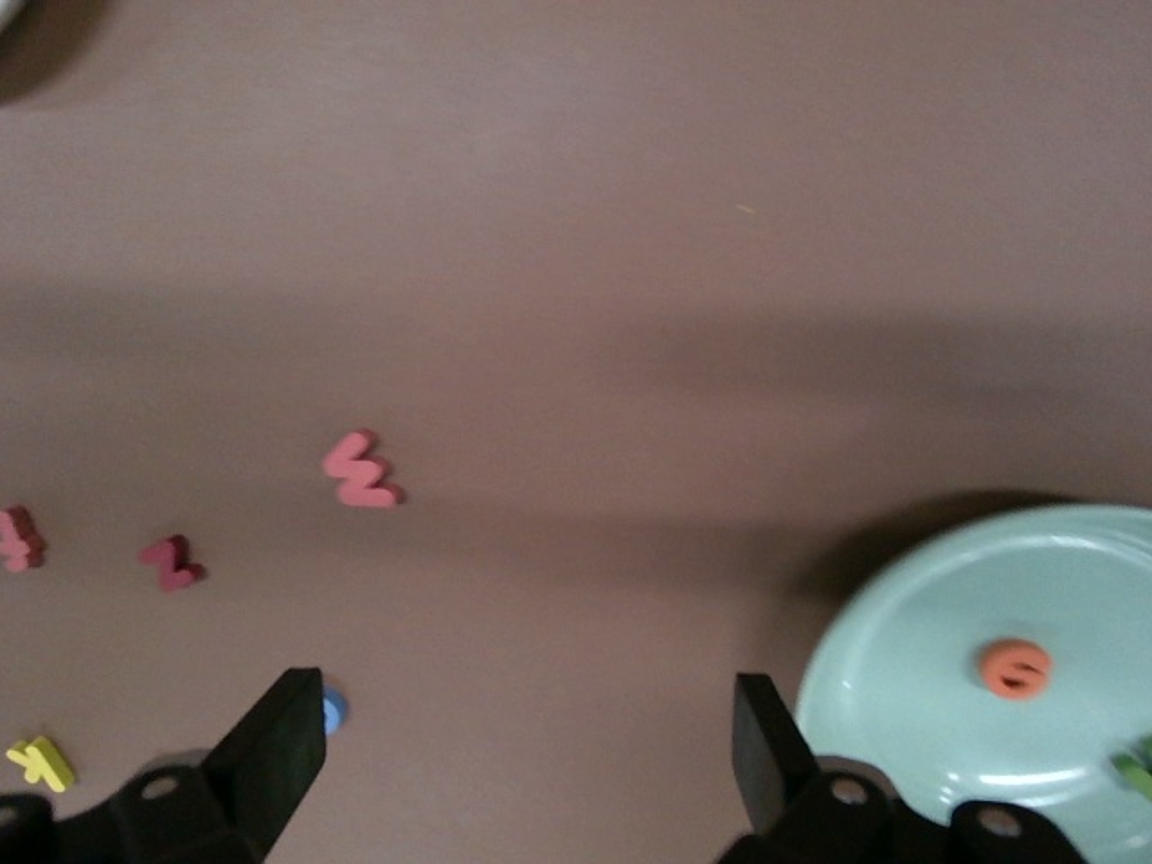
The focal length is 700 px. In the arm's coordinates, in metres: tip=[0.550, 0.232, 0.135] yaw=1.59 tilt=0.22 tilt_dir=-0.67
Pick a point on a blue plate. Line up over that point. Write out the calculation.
Blue plate: at (897, 701)
Spot straight below the gripper: (598, 481)
Offset right in the image ≈ 0.131 m
Offset up in the image ≈ -0.096 m
Image right, in the arm's axes = (cos(yaw), sin(yaw)) = (cos(1.59), sin(1.59)) = (-0.019, 1.000)
Image up, in the arm's axes = (-sin(yaw), cos(yaw)) = (-1.000, -0.019)
Move = offset right * image right + offset up * image up = 0.131 * (-0.019, 1.000) + (-0.096) * (-1.000, -0.019) = (0.094, 0.133) m
Goal = tip + move = (0.550, 0.232) + (0.094, 0.133) = (0.644, 0.365) m
Distance to move = sqrt(0.094^2 + 0.133^2) = 0.163 m
Lined up to begin with (within 0.02 m)? 0.163 >= 0.02, so no
